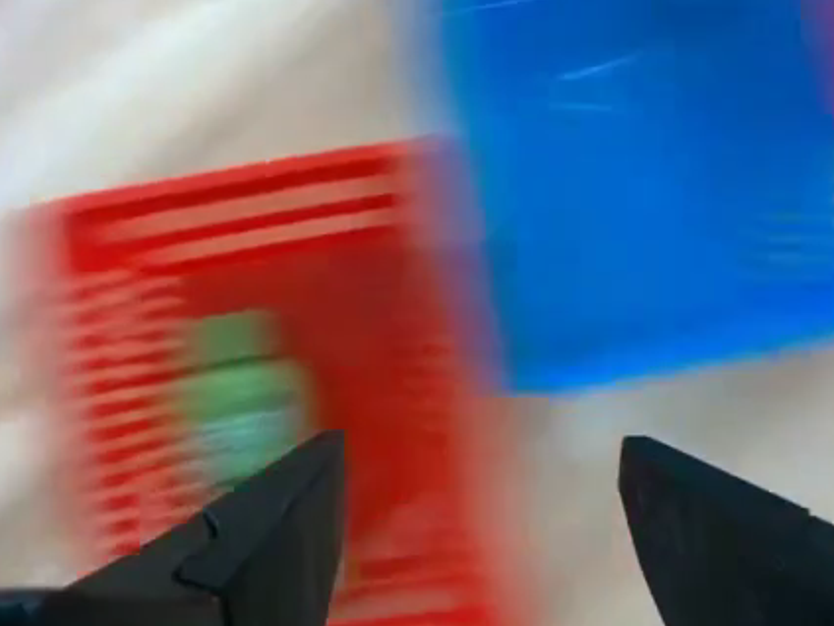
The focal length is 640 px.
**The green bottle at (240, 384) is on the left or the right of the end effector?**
Left.

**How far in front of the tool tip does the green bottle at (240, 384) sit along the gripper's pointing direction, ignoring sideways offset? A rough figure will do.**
~10cm.

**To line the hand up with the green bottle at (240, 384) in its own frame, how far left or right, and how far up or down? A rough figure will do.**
Left by 7cm, down by 3cm.

